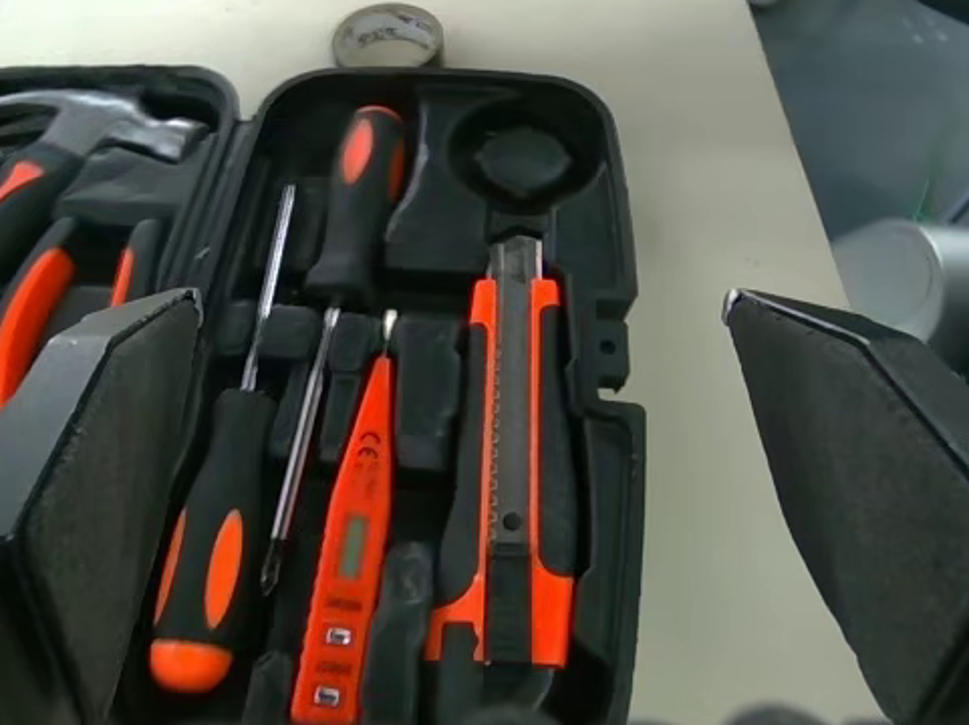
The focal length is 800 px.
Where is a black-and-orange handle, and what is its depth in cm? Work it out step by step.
Location: (208, 595)
Edge pixels: (197, 690), (235, 389)
Size in the image = √((235 − 197)² + (690 − 389)²) = 303 px
Physical size ≈ 8.4 cm
Depth = focal length × physical size / size in the image = 800 × 8.4 / 303 = 22.2 cm
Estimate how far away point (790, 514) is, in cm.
8.9
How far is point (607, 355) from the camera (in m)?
0.240
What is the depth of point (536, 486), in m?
0.226
